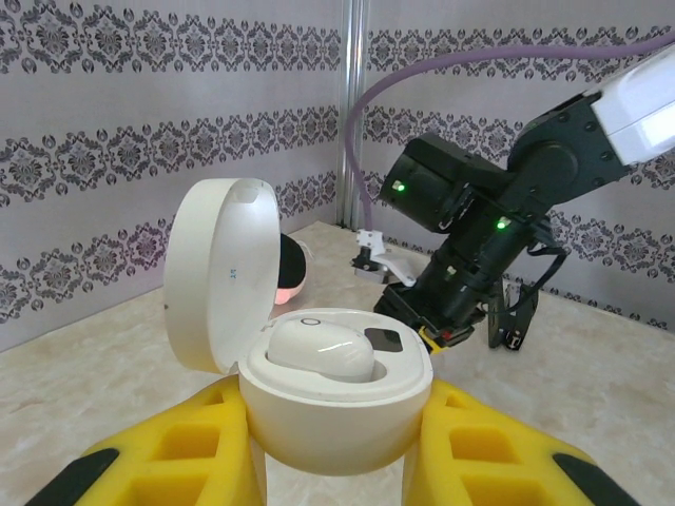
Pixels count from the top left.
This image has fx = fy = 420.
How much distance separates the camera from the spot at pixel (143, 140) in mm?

about 555 millimetres

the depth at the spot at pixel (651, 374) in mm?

about 479 millimetres

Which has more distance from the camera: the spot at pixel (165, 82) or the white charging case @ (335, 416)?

the spot at pixel (165, 82)

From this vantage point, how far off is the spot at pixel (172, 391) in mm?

about 438 millimetres

